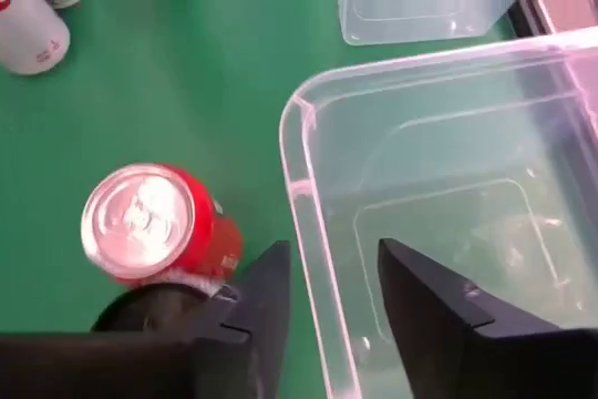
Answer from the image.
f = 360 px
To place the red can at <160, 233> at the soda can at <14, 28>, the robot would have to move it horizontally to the left in the image.
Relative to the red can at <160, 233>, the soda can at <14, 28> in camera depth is farther.
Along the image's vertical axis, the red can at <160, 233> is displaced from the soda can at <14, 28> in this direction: down.
